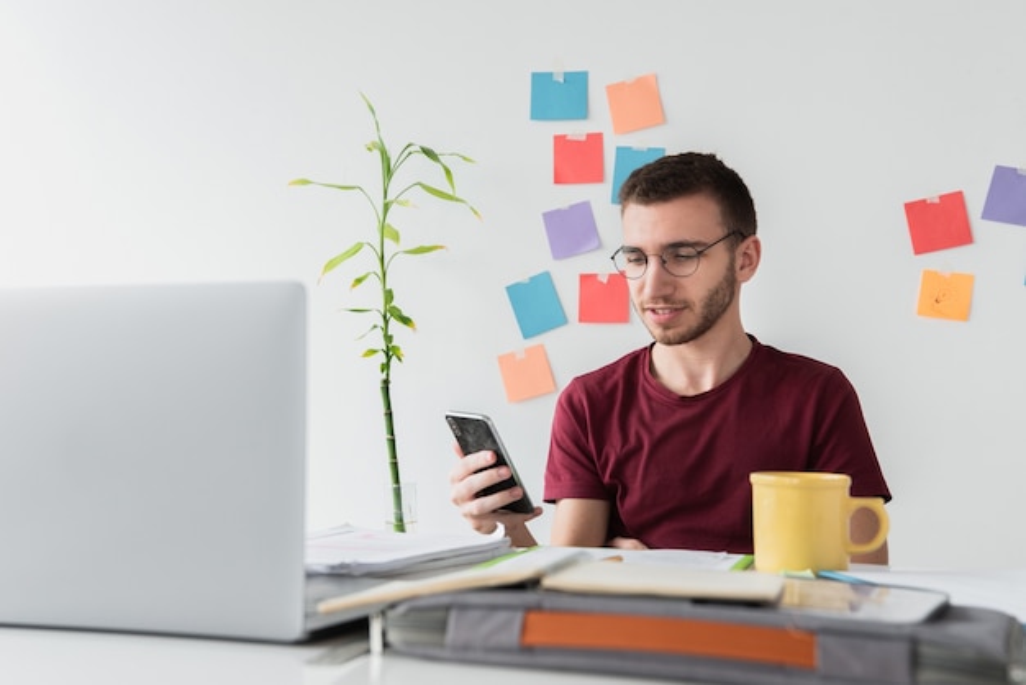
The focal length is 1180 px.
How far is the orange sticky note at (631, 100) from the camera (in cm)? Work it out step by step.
Endpoints: (608, 109), (661, 98)
Actual span ≈ 12.1 cm
Span in pixels = √((661 − 608)² + (109 − 98)²) = 54 px
Distance from the camera = focal length × actual span / span in pixels = 1180 × 12.1 / 54 = 264.4 cm
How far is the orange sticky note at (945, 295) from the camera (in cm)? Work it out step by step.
Endpoints: (918, 292), (972, 299)
Actual span ≈ 11.5 cm
Span in pixels = √((972 − 918)² + (299 − 292)²) = 54 px
Distance from the camera = focal length × actual span / span in pixels = 1180 × 11.5 / 54 = 251.3 cm
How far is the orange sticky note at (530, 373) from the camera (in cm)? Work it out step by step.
Endpoints: (524, 348), (539, 397)
Actual span ≈ 11.8 cm
Span in pixels = √((539 − 524)² + (397 − 348)²) = 51 px
Distance from the camera = focal length × actual span / span in pixels = 1180 × 11.8 / 51 = 273.0 cm
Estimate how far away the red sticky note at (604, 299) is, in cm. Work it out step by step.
Endpoints: (577, 298), (629, 298)
Actual span ≈ 11.6 cm
Span in pixels = 629 − 577 = 52 px
Distance from the camera = focal length × actual span / span in pixels = 1180 × 11.6 / 52 = 263.2 cm
